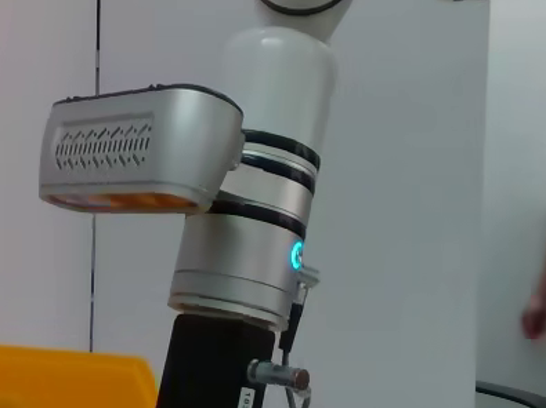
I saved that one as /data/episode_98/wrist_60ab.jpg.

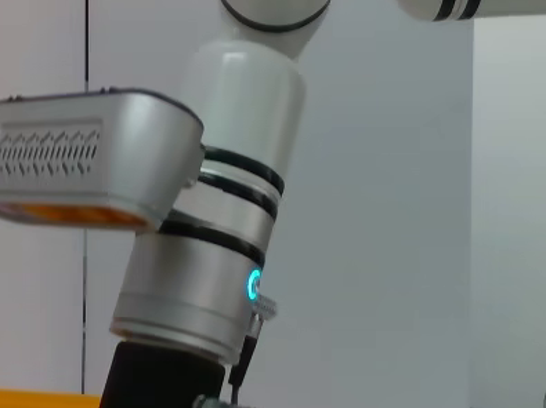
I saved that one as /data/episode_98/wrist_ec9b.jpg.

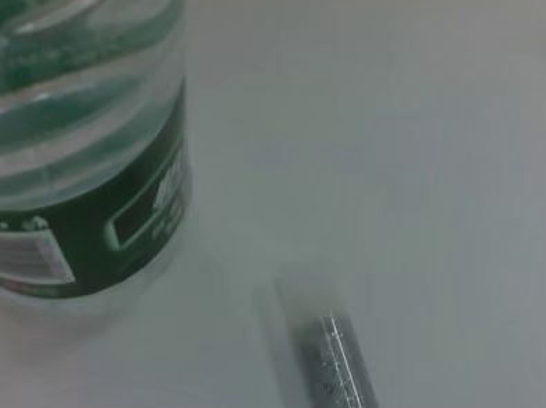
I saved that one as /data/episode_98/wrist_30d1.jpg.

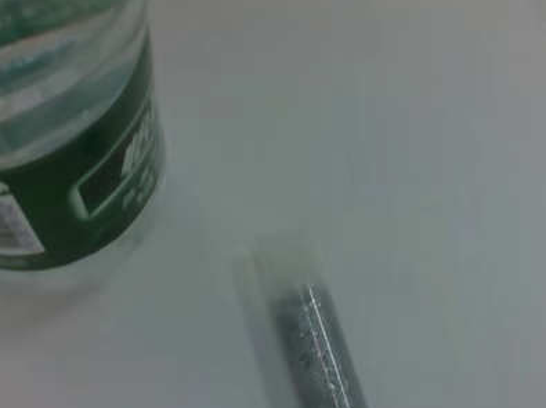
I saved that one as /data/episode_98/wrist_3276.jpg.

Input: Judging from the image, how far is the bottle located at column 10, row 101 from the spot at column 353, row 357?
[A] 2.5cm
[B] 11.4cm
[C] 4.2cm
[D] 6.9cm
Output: [B] 11.4cm
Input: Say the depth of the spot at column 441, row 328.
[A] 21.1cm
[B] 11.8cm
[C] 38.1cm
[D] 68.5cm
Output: [A] 21.1cm
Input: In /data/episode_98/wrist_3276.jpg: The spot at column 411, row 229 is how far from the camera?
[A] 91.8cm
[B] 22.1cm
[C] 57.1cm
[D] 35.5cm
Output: [B] 22.1cm
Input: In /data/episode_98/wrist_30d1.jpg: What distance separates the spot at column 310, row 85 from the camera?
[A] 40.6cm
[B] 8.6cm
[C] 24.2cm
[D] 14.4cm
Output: [C] 24.2cm
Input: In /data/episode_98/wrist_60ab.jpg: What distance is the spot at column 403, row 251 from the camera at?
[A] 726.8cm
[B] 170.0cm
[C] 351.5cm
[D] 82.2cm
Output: [D] 82.2cm
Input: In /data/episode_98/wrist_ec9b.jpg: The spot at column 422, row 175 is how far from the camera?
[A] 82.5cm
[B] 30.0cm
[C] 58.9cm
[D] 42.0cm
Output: [A] 82.5cm
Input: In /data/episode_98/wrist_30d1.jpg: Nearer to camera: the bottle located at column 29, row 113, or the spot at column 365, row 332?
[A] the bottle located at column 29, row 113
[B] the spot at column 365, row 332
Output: [A] the bottle located at column 29, row 113
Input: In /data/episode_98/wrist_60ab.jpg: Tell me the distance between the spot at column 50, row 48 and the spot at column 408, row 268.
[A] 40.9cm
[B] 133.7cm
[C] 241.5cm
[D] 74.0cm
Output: [A] 40.9cm
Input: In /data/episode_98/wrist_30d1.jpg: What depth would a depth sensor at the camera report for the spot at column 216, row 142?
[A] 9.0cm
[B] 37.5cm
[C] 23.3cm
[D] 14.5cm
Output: [C] 23.3cm
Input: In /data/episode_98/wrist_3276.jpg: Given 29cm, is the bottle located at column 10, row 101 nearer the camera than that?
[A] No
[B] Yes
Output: [B] Yes
